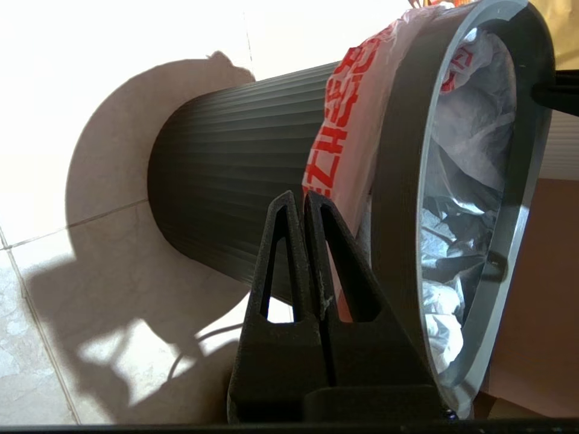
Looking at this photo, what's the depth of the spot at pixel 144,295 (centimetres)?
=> About 40.6 centimeters.
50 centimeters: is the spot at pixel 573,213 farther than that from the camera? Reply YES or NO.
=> YES.
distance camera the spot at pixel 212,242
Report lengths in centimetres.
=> About 32.1 centimeters.
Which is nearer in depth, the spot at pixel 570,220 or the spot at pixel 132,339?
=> The spot at pixel 132,339.
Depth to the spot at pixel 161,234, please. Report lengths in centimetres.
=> About 41.2 centimeters.
